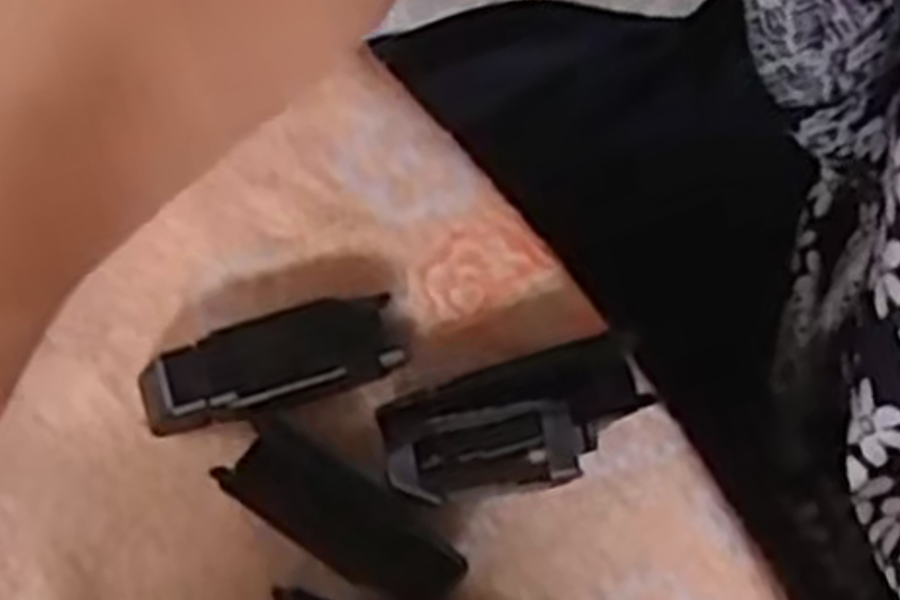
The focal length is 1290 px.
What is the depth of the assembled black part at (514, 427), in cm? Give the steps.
Opposite edges: (386, 465), (652, 391)
Real size ≈ 6.9 cm
Size in the image = √((652 - 386)² + (465 - 391)²) = 276 px
Distance from the camera = focal length × real size / size in the image = 1290 × 6.9 / 276 = 32.2 cm
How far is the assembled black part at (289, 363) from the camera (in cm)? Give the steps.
Opposite edges: (141, 399), (402, 326)
Real size ≈ 7.0 cm
Size in the image = √((402 - 141)² + (399 - 326)²) = 271 px
Distance from the camera = focal length × real size / size in the image = 1290 × 7.0 / 271 = 33.3 cm
